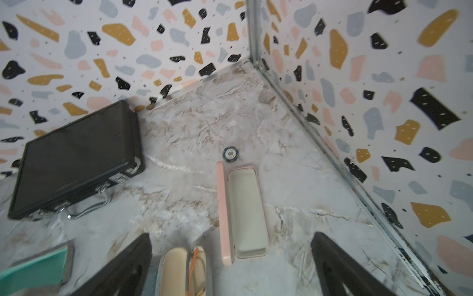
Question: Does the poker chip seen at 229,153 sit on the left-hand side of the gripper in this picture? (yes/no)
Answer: yes

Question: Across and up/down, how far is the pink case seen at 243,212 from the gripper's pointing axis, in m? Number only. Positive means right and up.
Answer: +0.019, -0.183

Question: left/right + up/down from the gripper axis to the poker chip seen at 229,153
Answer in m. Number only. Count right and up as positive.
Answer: -0.012, -0.109

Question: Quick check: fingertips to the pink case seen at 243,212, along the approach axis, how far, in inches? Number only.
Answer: 7.7

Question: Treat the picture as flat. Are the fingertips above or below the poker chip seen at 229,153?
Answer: below

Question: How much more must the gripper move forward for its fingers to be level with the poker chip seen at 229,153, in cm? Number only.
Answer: 30.0

